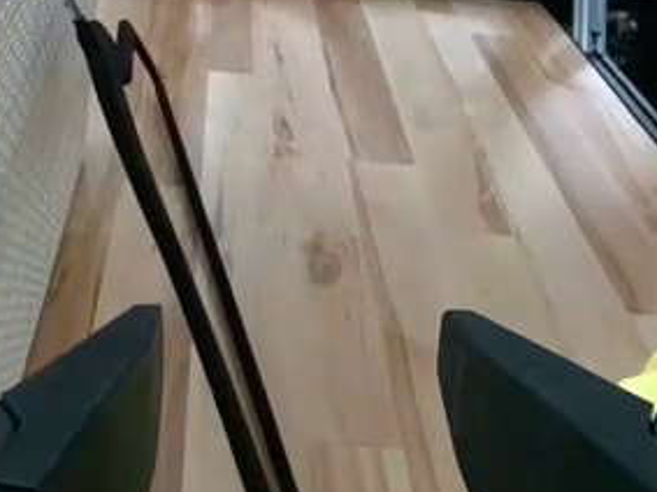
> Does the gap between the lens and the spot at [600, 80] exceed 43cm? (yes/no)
yes
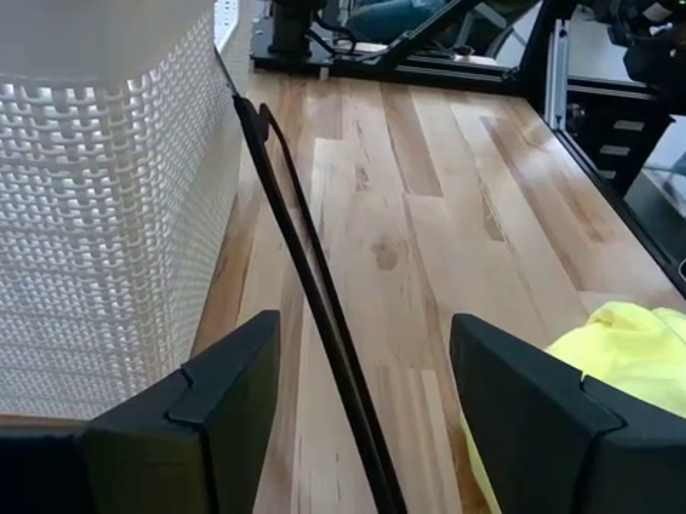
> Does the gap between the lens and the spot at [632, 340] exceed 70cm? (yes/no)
no
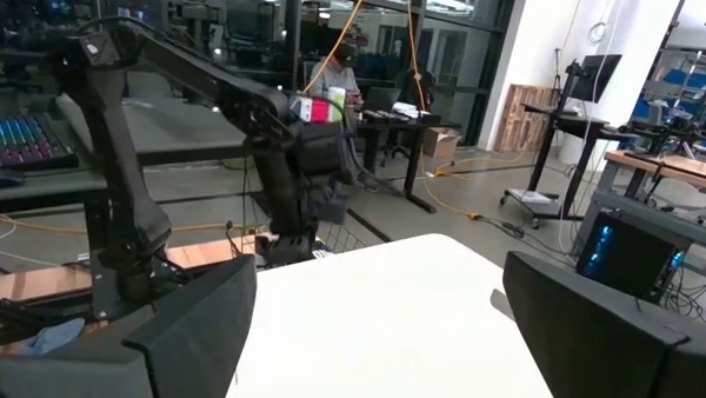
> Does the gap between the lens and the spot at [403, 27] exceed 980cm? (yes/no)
no
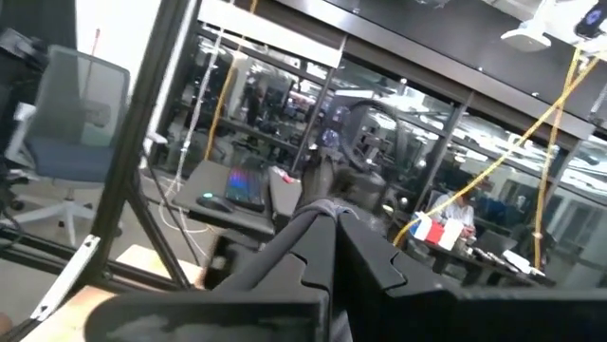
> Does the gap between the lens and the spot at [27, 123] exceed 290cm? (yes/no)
no
